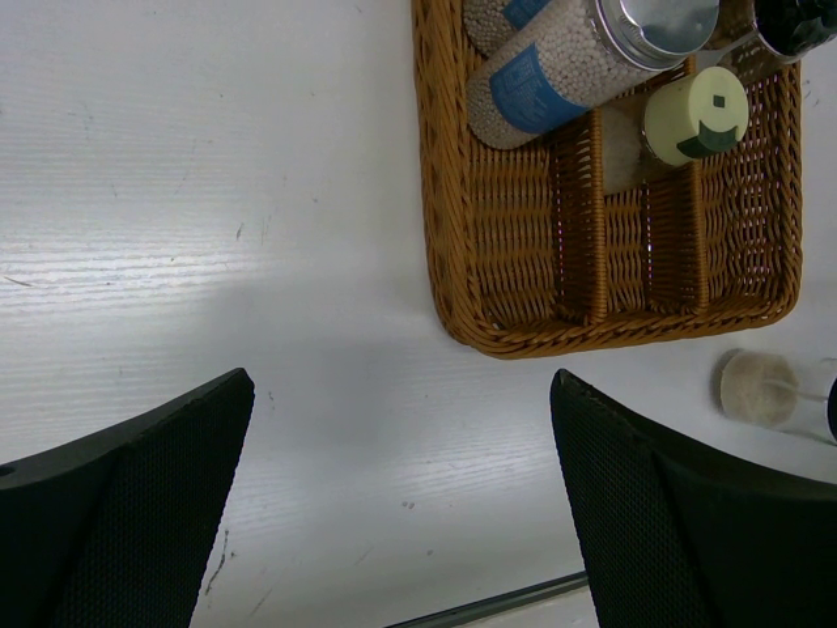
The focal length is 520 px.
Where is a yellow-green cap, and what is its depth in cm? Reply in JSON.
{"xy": [699, 114], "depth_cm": 27.9}
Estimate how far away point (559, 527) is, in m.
0.40
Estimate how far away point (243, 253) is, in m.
0.31
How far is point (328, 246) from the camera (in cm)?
32.5
